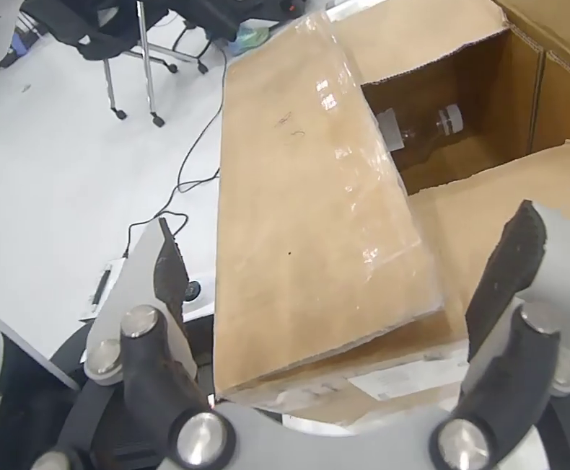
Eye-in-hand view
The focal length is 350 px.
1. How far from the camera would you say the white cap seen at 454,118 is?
The depth is 34.3 cm.
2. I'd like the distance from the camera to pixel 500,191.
Approximately 17.6 cm.
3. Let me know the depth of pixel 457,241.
16.3 cm or so.
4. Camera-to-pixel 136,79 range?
Somewhere near 247.1 cm.
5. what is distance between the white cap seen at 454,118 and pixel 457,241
Around 24.1 cm.
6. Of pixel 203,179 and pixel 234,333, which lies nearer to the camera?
Pixel 234,333, by the look of it.
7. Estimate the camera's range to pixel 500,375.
I'd say 6.5 cm.
